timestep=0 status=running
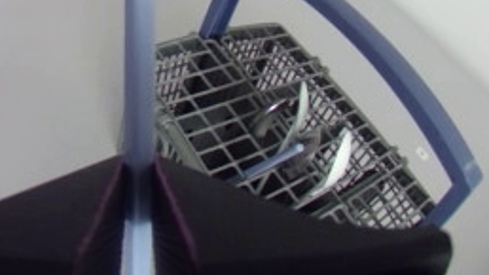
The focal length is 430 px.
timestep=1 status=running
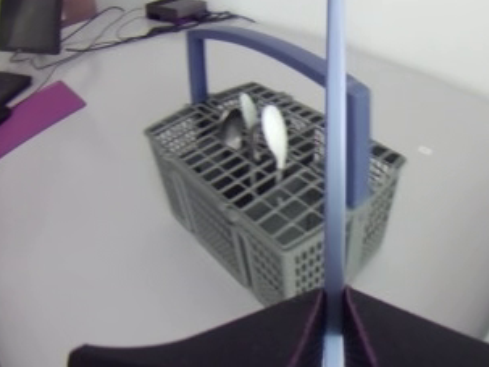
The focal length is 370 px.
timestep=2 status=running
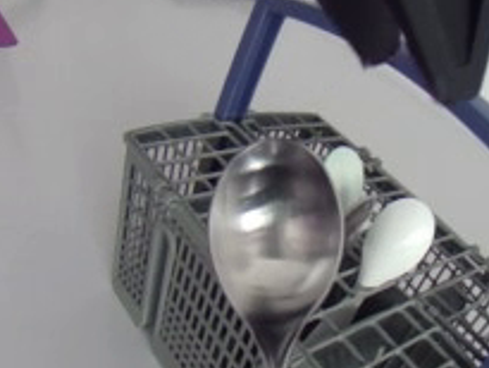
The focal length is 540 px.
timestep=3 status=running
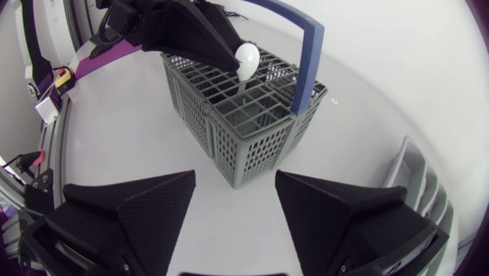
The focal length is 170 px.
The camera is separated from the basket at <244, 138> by 145 mm.
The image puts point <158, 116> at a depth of 317 mm.
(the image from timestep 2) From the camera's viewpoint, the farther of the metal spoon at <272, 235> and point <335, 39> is point <335, 39>.
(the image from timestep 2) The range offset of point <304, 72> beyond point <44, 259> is 423 mm.
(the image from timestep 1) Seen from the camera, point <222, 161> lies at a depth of 331 mm.
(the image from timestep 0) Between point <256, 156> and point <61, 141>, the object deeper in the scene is point <61, 141>.
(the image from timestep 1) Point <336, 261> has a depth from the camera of 97 mm.
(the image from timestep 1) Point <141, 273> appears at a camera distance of 385 mm.
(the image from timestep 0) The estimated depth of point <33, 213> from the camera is 59 mm.
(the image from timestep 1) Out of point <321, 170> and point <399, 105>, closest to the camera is point <321, 170>.
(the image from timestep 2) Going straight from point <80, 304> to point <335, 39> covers 780 mm.
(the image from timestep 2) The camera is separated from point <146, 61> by 689 mm.
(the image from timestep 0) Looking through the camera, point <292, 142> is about 263 mm away.
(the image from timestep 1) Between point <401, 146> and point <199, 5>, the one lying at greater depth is point <199, 5>.
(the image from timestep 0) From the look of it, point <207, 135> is 275 mm from the camera.
